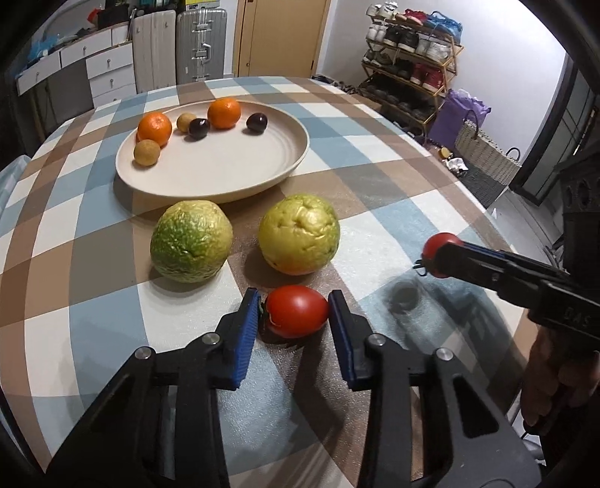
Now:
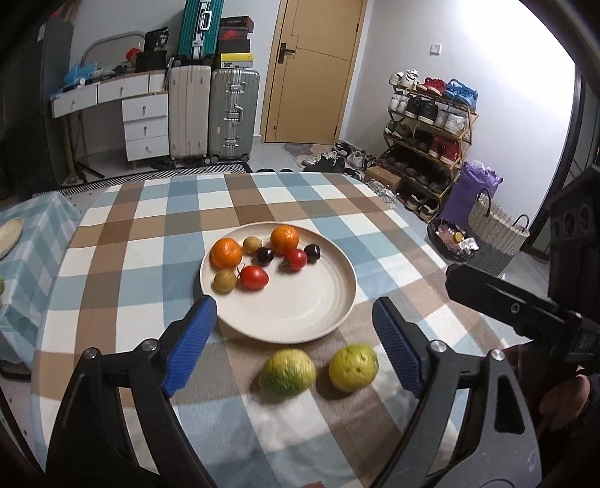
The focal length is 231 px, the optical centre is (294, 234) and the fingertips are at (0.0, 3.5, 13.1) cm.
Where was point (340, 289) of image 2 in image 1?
[287, 149]
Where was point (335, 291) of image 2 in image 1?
[282, 155]
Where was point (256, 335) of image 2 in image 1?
[165, 194]
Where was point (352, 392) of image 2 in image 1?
[302, 276]
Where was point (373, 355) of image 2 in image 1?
[332, 207]
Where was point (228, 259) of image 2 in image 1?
[153, 130]
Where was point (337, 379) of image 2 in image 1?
[267, 243]
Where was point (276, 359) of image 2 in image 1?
[169, 210]
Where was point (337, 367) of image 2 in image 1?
[266, 223]
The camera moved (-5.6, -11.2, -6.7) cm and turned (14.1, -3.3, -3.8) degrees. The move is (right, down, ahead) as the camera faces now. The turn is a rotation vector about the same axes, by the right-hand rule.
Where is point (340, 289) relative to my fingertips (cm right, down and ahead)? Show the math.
Match in image 1: (287, 149)
Lens distortion: small
Without the rotation = (287, 149) rotated by (-14.1, 3.3, 3.8) degrees = (304, 209)
Shift in y = 209 - 289 = -80 px
Pixels from centre = 209 - 234 = -25 px
Depth = (focal length × move down - pixels from centre × move ahead) / shift = (231 × (-11.2) - (-25) × (-6.7)) / (-80) = (-2587.2 - 167.5) / (-80) = -2754.7 / (-80) = 34.4 cm
Right of the camera ≈ 7.2 cm
Down from the camera ≈ 8.5 cm
Offset = (right, down, depth) - fingertips = (7.2, 8.5, 34.4) - (0.0, 3.5, 13.1) = (7.2, 5.0, 21.3) cm
Between the fingers? no
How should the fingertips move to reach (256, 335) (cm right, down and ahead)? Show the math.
Match in image 1: (165, 194)
Lens distortion: too large to triangulate
Estimated depth ≈ 23.7 cm
Right of the camera ≈ -4.2 cm
Down from the camera ≈ 11.2 cm
Offset = (right, down, depth) - fingertips = (-4.2, 11.2, 23.7) - (0.0, 3.5, 13.1) = (-4.2, 7.7, 10.6) cm
Between the fingers? no
